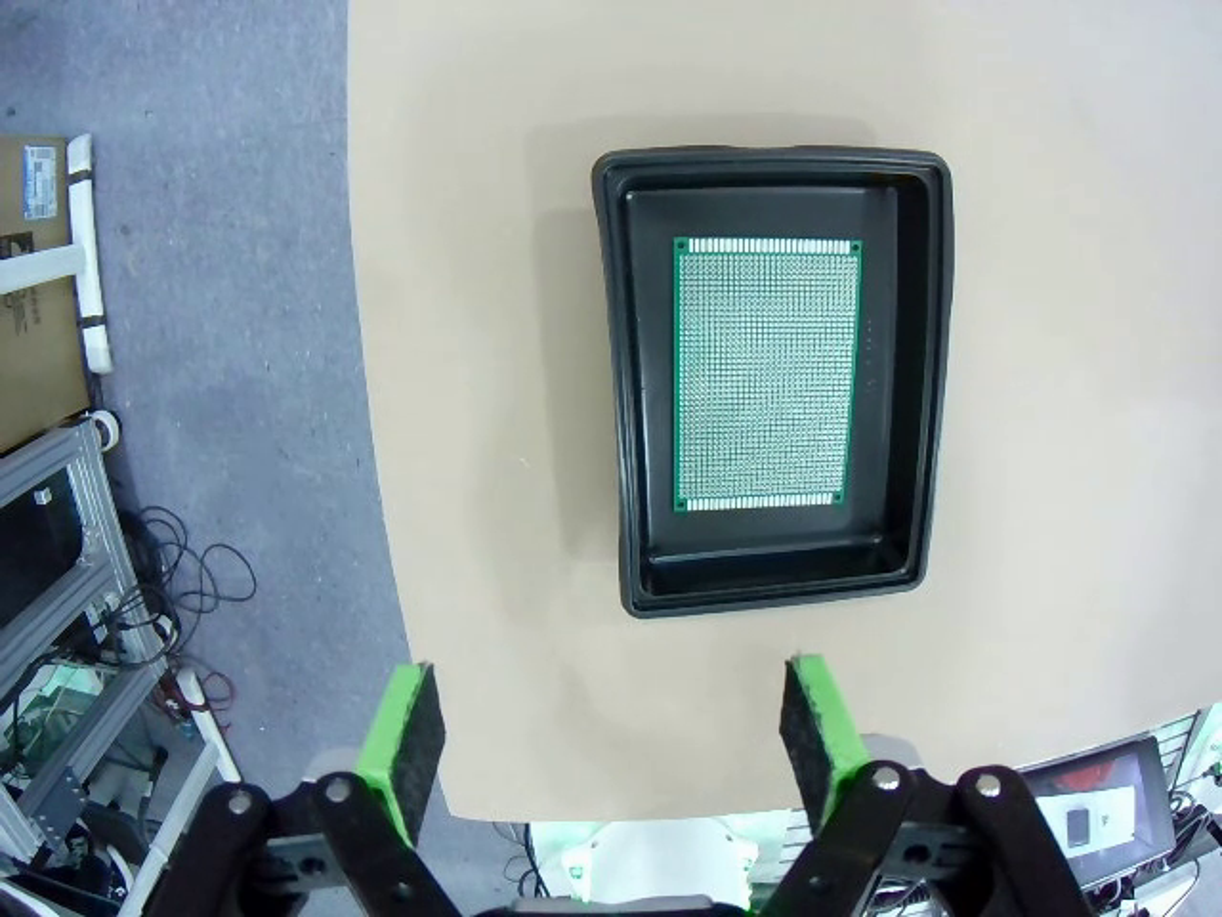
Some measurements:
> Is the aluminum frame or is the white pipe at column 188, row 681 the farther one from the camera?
the white pipe
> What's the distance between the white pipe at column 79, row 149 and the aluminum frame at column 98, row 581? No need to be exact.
0.85 metres
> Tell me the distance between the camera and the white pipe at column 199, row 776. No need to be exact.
1.40 metres
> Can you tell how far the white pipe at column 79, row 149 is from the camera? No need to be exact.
0.92 metres
